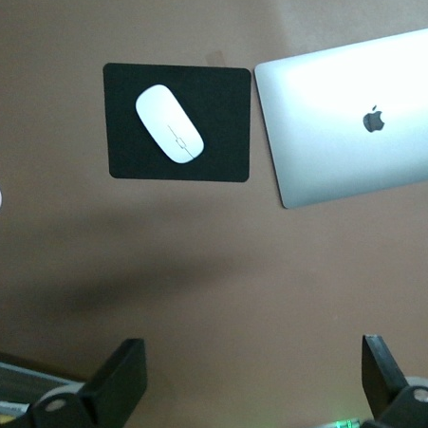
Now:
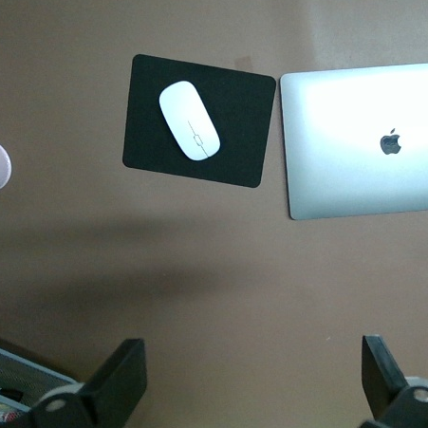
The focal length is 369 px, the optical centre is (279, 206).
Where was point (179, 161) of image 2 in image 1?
[166, 166]
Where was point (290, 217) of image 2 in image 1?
[283, 206]
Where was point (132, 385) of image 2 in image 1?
on the gripper
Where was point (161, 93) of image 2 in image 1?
[137, 100]
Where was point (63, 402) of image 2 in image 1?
on the gripper
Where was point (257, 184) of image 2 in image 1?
[246, 178]
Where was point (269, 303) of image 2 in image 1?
[274, 291]
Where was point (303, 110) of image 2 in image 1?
[281, 98]
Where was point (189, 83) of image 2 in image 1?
[163, 86]
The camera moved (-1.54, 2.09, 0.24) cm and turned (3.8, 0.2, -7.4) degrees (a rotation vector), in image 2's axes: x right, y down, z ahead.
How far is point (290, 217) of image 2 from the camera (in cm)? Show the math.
Match in image 1: (283, 206)
Lens distortion: small
With the camera's turn undone = (283, 206) rotated by (-3.8, -0.2, 7.4) degrees = (280, 231)
Shift in y = 231 − 217 = 14 px
Pixels from centre = 231 − 206 = 25 px
Depth = (focal length × move down − pixels from centre × move ahead) ÷ shift = (369 × 2.09 − 25 × 0.24) ÷ 14 = (771.21 − 6) ÷ 14 = 765.21 ÷ 14 = 54.7 cm
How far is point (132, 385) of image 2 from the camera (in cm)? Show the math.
Match in image 1: it moves with the camera, so can't triangulate
Depth ≈ 13.6 cm
